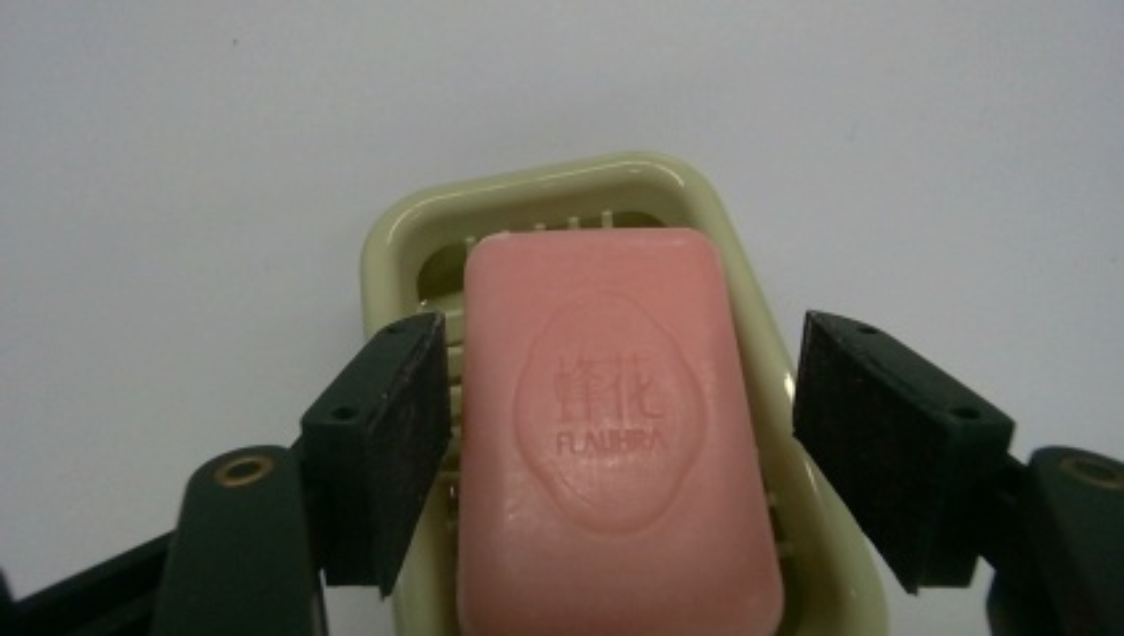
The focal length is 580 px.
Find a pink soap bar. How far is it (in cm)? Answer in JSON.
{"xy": [618, 533], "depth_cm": 9.0}
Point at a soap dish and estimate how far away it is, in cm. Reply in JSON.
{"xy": [629, 189], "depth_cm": 14.3}
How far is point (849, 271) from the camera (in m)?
0.163
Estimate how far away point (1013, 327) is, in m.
0.155
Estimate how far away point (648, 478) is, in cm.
9.3
